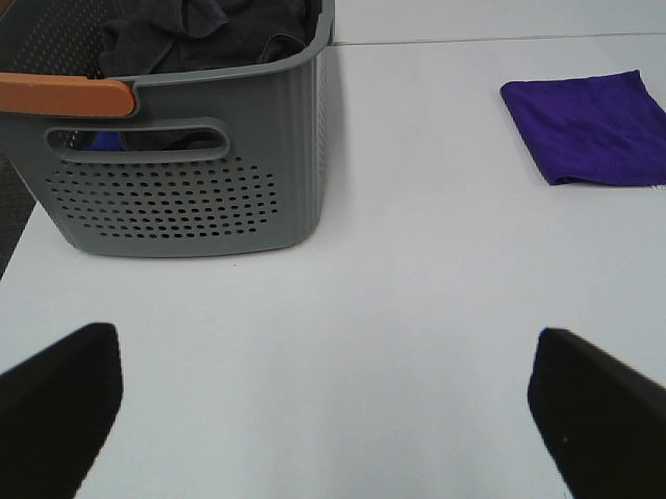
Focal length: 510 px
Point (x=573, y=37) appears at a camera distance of 66.3 cm.
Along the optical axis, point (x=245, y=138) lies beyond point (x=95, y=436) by 23.8 cm.
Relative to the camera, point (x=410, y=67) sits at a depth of 63.6 cm.
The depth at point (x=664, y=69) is 61.0 cm.
